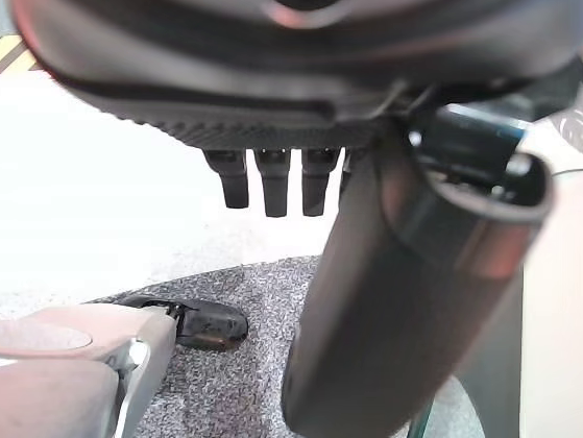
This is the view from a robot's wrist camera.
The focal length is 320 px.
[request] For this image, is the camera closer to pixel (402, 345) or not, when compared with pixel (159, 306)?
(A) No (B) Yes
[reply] B
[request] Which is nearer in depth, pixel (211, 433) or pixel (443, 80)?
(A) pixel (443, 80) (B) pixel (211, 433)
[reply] A
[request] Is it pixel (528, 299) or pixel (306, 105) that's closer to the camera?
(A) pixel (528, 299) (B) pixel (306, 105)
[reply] B
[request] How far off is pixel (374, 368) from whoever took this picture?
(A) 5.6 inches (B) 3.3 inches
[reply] B
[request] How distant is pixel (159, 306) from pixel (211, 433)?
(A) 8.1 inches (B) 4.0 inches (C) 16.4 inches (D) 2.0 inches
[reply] A
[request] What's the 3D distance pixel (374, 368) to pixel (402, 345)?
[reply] 0.5 inches
